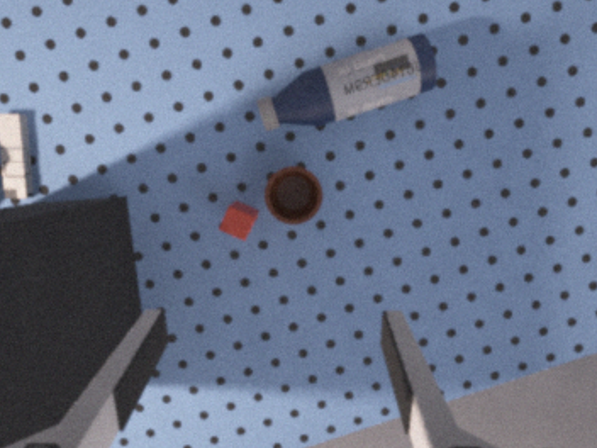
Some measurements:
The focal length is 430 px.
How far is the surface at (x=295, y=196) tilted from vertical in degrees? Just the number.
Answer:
89
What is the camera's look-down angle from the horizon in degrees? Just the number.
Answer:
82
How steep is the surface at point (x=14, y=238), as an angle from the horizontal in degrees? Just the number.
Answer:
90
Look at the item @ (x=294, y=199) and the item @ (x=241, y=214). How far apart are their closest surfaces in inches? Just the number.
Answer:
0.5
